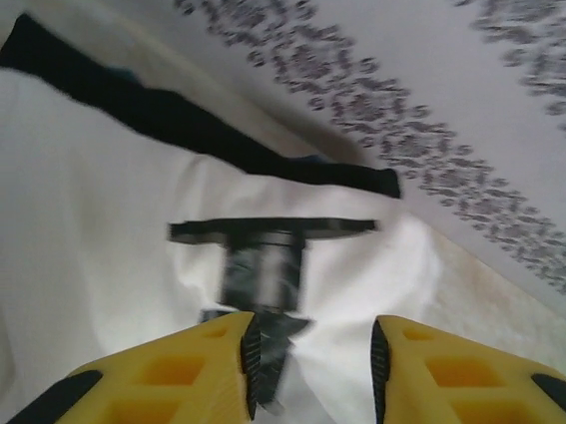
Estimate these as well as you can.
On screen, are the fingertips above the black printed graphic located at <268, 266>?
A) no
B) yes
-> A) no
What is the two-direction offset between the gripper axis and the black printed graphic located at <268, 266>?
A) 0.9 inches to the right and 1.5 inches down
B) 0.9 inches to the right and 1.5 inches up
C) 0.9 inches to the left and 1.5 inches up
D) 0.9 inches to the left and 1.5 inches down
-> D) 0.9 inches to the left and 1.5 inches down
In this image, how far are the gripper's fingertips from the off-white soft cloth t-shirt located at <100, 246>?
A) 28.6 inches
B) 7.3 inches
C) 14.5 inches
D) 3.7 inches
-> D) 3.7 inches
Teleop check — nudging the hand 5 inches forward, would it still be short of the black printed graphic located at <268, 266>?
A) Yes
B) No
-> B) No
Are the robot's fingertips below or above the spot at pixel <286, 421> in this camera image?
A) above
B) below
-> A) above
